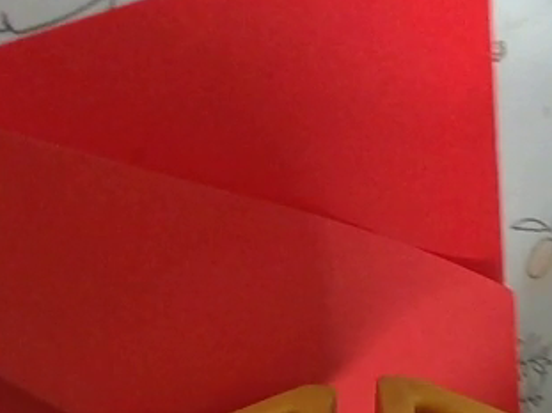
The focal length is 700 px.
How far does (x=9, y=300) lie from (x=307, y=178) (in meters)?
0.036

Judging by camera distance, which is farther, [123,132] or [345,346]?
[345,346]

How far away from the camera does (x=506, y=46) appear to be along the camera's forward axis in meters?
0.103

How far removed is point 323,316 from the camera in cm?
9.3

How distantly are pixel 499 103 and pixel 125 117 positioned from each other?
6.2 cm

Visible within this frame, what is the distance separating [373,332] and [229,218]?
3.2 cm

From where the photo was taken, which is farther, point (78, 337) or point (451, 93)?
point (451, 93)

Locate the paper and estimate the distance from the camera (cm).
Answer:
(226, 172), 8.0 cm

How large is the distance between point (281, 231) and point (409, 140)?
23 mm

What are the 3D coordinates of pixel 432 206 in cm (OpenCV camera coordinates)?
(2.3, 0.0, 10.0)

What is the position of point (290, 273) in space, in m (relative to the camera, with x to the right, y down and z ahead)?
(0.002, 0.008, 0.087)

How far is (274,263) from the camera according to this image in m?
0.085

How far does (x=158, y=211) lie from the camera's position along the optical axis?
75 mm

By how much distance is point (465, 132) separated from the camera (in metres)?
0.099

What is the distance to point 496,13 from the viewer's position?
0.099m

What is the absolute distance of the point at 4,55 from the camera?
0.210 feet

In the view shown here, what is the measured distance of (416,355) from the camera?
0.350ft

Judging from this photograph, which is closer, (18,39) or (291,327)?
(18,39)
